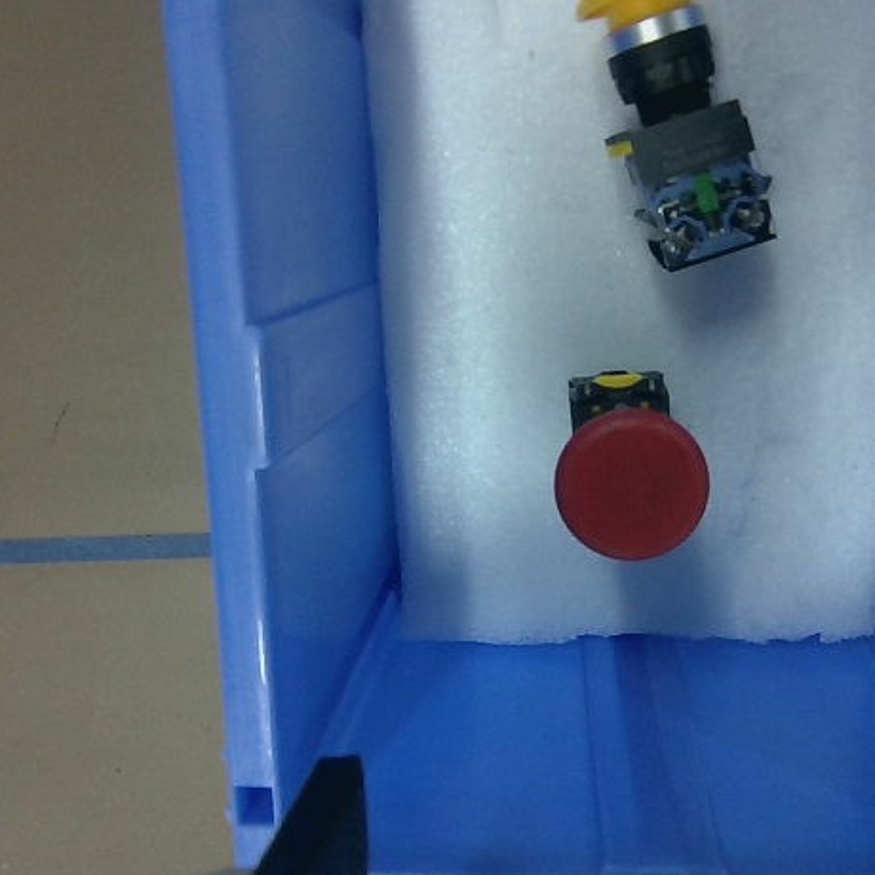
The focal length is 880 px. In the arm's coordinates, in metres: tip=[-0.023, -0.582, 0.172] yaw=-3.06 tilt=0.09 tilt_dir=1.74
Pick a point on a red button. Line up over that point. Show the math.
Red button: at (632, 484)
Spot straight below the gripper: (594, 542)
Gap right in the image ≈ 0.007 m
Gap up in the image ≈ 0.040 m
Image right, in the arm's axes = (cos(yaw), sin(yaw)) = (cos(-3.06), sin(-3.06)) = (-0.997, -0.082)
Image up, in the arm's axes = (-sin(yaw), cos(yaw)) = (0.082, -0.997)
Move = gap right * image right + gap up * image up = 0.007 * (-0.997, -0.082) + 0.040 * (0.082, -0.997) = (-0.004, -0.040) m
New position = tip + move = (-0.023, -0.582) + (-0.004, -0.040) = (-0.027, -0.622) m
Distance to move = sqrt((-0.004)^2 + (-0.040)^2) = 0.040 m
Lined up to begin with (within 0.02 m)? 0.040 >= 0.02, so no
